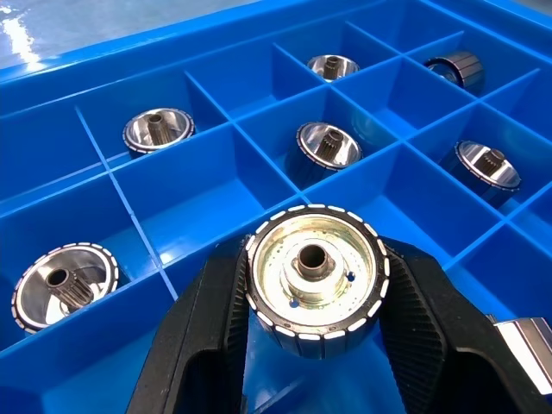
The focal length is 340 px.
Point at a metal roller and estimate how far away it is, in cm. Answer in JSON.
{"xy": [319, 275], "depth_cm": 8.2}
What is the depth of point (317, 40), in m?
0.211
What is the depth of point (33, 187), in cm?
16.3
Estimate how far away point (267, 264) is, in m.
0.089
